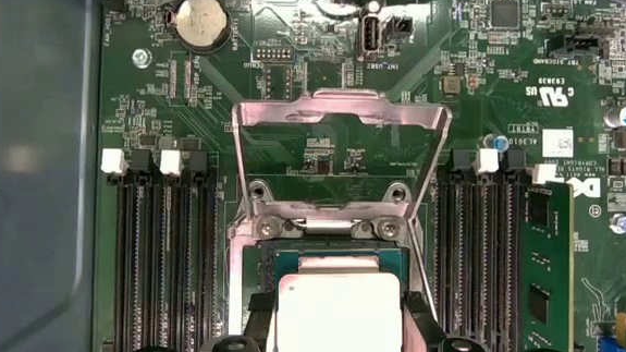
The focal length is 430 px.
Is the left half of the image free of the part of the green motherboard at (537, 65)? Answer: Yes.
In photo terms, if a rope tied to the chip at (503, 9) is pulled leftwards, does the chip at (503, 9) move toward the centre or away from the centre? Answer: Toward the centre.
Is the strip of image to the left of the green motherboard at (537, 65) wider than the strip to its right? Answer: Yes.
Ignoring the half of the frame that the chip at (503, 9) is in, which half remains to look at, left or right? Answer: Left.
